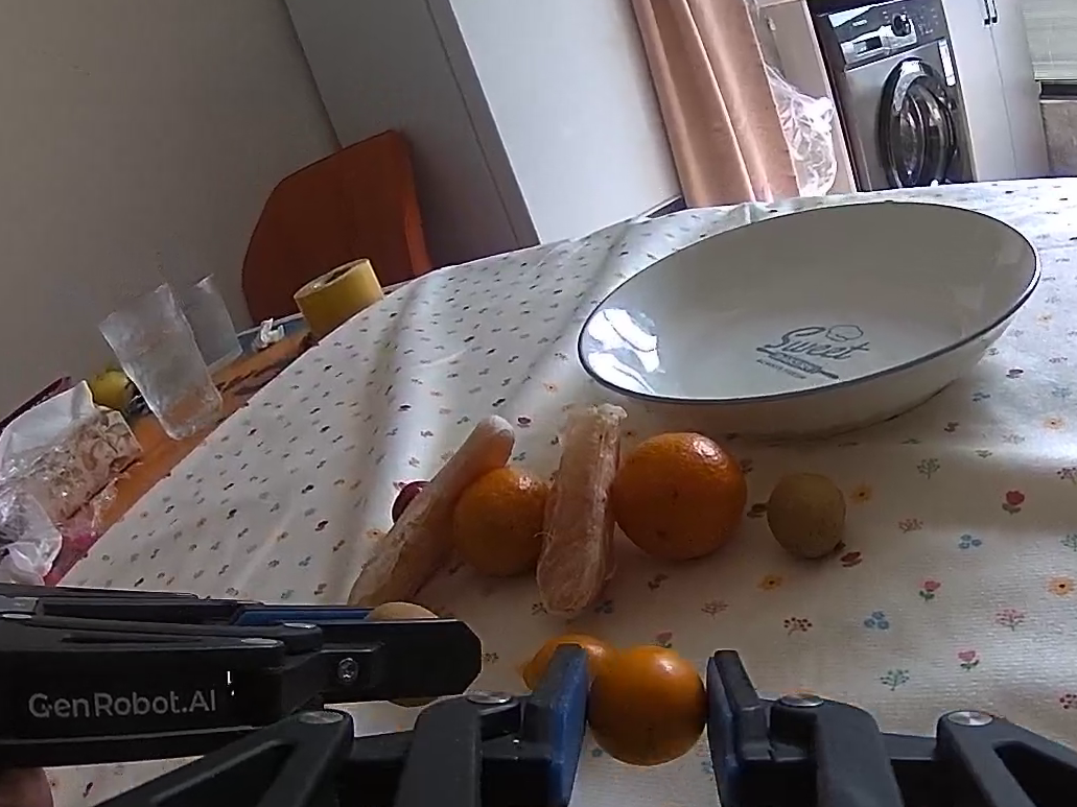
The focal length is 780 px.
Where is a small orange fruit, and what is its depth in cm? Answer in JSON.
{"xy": [499, 511], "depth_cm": 26.3}
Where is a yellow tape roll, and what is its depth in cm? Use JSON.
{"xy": [348, 289], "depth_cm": 65.5}
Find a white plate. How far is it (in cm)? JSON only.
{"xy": [824, 317], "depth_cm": 36.7}
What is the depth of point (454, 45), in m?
0.996
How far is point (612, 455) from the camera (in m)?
0.257
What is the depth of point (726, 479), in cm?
24.1
